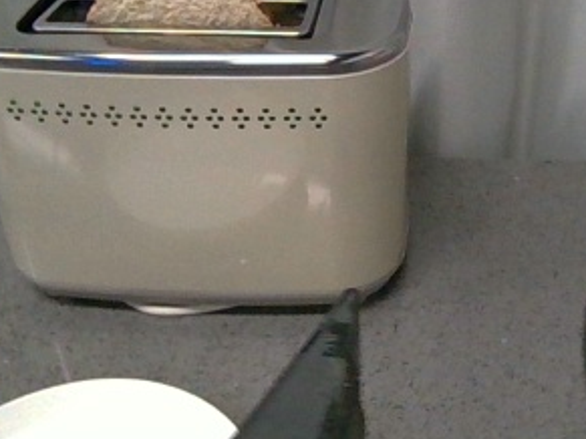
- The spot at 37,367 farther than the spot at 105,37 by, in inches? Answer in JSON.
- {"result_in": 2.9}
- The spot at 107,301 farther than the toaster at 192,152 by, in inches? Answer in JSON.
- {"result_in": 4.0}
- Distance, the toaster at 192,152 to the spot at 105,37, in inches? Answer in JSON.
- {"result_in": 2.9}
